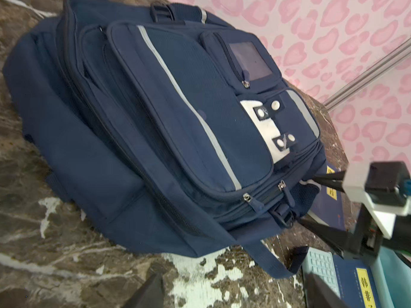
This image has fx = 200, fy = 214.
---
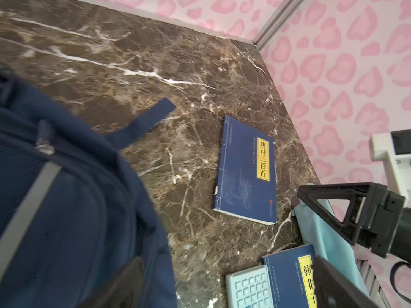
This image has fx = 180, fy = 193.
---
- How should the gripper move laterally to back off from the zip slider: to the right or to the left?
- right
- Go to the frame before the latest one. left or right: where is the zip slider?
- right
